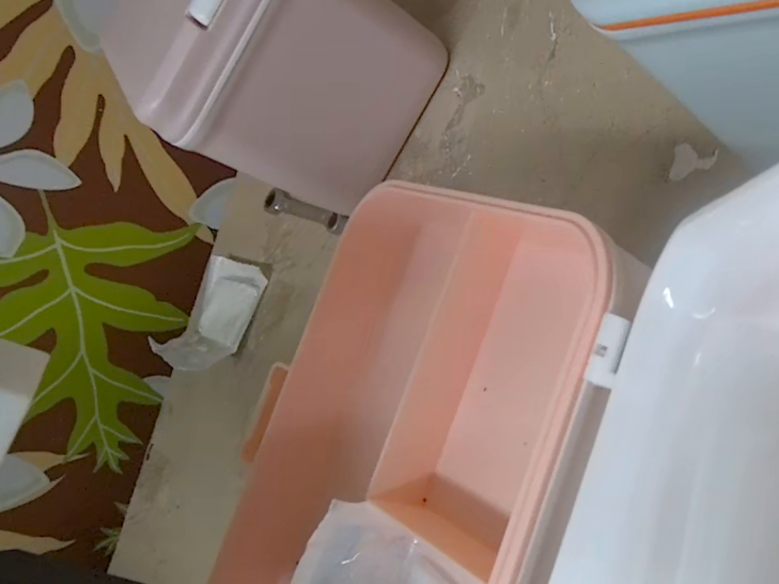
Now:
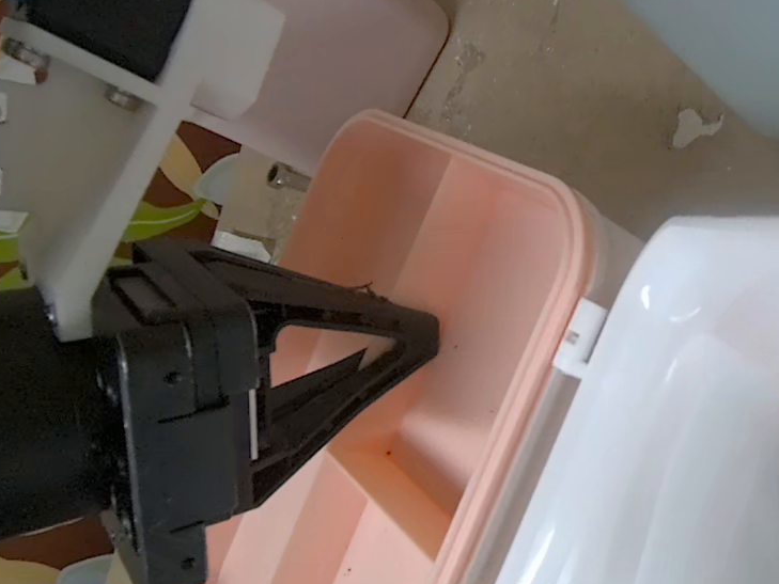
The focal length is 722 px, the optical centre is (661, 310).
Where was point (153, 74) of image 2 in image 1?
moved
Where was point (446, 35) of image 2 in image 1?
[444, 67]
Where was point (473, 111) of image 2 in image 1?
[473, 142]
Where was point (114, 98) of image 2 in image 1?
moved
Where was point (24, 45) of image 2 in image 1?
moved
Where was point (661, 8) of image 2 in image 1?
[664, 57]
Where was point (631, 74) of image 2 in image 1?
[627, 109]
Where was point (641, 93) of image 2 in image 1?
[638, 127]
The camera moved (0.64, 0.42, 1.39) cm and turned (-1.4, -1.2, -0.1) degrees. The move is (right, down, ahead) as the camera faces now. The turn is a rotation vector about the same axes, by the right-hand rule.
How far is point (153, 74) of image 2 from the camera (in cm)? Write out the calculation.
Same point in image 1: it moved, so can't triangulate
Estimated depth ≈ 17.0 cm
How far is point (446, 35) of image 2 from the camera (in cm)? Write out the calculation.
Same point in image 1: (444, 67)
Lens distortion: small, but non-square pixels can throw off triangulation
Estimated depth ≈ 54.0 cm
